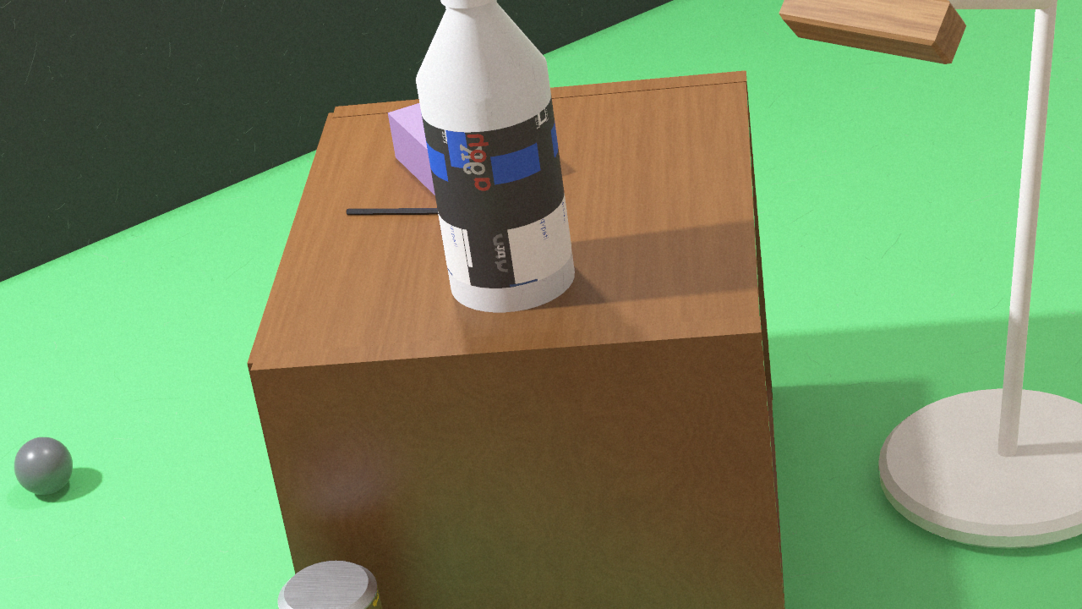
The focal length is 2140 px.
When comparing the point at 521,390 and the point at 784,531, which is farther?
the point at 784,531

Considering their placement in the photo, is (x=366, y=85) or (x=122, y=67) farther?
(x=366, y=85)

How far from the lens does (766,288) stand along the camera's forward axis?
159.5 centimetres

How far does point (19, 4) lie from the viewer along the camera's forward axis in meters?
1.679

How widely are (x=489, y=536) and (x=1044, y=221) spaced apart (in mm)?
650

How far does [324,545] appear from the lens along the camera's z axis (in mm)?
1174

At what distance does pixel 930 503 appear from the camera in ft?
4.314

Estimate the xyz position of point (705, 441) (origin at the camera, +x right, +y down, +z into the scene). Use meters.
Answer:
(0.086, 0.072, 1.124)

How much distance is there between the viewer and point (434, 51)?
108.7 cm

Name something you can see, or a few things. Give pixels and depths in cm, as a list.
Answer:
- ball [43,465]: 145.3 cm

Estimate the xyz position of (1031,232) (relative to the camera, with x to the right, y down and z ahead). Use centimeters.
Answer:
(29.6, -4.4, 129.1)

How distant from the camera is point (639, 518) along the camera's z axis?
1.152m

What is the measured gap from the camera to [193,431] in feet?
4.996

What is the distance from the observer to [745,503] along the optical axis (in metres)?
1.143

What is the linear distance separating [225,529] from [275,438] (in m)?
0.295

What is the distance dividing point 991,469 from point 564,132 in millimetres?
340

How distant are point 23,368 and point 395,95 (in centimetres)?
46.2

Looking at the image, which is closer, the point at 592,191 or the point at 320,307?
the point at 320,307
